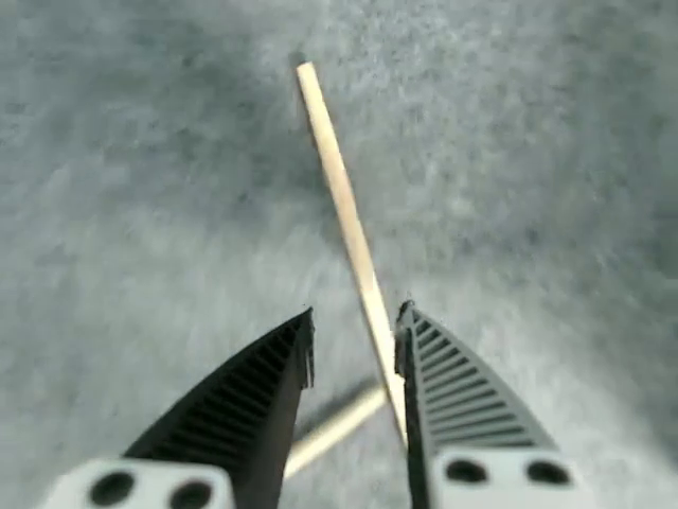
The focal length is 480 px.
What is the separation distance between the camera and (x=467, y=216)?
132 millimetres

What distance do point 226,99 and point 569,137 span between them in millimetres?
90

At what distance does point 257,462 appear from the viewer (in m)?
0.085

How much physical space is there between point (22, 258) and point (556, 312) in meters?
0.156

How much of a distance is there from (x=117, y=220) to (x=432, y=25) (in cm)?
9.9

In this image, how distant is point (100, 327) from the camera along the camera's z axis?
145mm

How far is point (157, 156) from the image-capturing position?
13.0 cm

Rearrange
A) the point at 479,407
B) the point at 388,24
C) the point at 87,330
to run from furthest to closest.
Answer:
the point at 87,330, the point at 388,24, the point at 479,407

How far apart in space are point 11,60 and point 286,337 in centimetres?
10.2

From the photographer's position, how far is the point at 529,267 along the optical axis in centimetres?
13.5

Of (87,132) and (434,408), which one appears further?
(87,132)

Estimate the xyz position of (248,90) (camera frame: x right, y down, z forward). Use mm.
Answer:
(-24, -42, 124)

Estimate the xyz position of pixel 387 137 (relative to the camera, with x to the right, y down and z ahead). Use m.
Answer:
(0.013, -0.031, 0.126)

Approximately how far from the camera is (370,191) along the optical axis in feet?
0.428

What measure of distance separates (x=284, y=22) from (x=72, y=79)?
0.057m

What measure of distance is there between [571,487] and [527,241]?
0.075 m

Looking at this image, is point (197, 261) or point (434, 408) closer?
point (434, 408)

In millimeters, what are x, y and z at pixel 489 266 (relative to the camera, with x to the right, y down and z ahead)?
(43, 4, 136)

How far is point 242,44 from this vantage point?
12.1cm

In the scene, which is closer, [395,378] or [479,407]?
[479,407]

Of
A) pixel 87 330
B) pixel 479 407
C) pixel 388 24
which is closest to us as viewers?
pixel 479 407

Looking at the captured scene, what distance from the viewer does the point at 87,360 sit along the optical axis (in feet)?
0.489

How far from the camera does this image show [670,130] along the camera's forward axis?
0.124 meters
